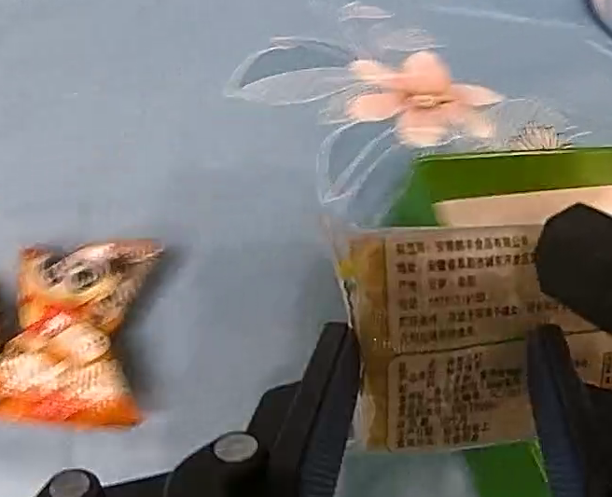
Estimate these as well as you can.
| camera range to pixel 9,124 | 335 millimeters |
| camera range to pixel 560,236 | 97 millimeters |
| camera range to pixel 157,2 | 419 millimeters |
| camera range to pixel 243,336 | 278 millimeters |
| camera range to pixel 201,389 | 261 millimeters |
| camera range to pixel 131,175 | 326 millimeters |
